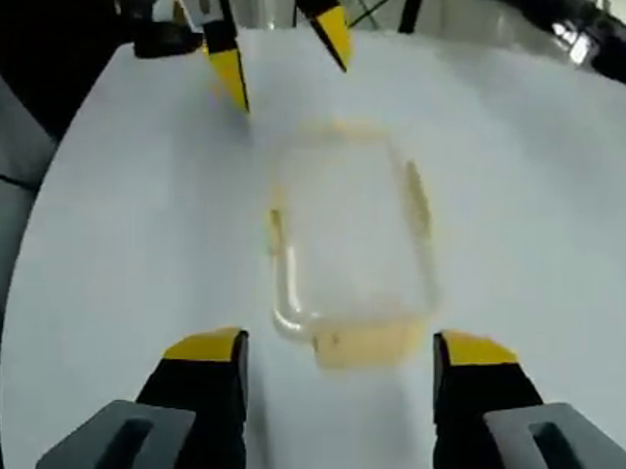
**container visible?**
yep

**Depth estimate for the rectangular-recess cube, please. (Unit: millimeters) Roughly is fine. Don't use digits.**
rectangular-recess cube not found

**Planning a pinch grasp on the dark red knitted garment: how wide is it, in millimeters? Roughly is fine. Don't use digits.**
not in view

